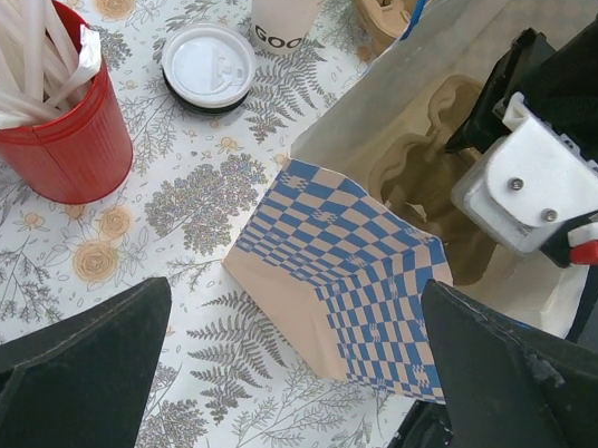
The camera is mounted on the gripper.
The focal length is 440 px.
Would pushing the red cup toward the white lid send it rightward in this image?
yes

Which side of the frame, right or left, would you cut away to lose the white lid while keeping the red cup?
right

